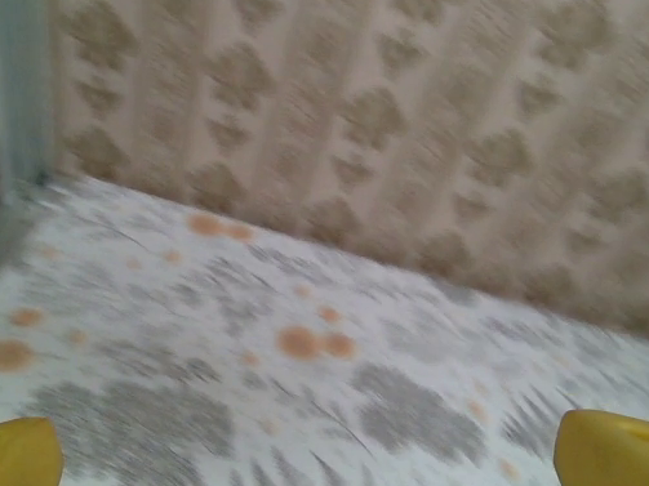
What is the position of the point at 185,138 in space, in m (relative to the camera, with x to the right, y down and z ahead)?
(-0.153, -0.114, 0.545)

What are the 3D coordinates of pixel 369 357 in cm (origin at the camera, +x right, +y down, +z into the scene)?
(4.3, 11.1, 48.5)

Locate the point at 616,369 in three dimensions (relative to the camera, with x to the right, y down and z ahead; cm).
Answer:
(33.4, 14.5, 58.7)

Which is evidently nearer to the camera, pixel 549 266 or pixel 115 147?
pixel 115 147

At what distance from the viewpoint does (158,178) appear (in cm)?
57.6

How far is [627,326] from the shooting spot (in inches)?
26.31

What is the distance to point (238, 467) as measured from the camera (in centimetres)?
36.4

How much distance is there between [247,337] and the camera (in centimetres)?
45.9

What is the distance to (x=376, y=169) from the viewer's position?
1.821 feet

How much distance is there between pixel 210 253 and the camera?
1.734 feet

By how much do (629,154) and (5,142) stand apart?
646mm

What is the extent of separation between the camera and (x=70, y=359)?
38.7cm

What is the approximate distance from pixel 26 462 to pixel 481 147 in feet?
1.70

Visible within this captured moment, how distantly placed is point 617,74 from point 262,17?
0.33m

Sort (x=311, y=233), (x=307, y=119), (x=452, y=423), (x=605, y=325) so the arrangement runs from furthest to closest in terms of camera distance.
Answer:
(x=605, y=325) → (x=311, y=233) → (x=307, y=119) → (x=452, y=423)

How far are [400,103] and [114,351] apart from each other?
354mm

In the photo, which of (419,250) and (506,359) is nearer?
(506,359)

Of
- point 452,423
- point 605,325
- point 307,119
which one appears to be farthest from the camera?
point 605,325

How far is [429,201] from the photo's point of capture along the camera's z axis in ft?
1.89

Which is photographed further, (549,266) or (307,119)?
(549,266)

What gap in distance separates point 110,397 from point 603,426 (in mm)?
368

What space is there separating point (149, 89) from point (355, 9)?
223 millimetres

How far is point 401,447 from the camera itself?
0.42m
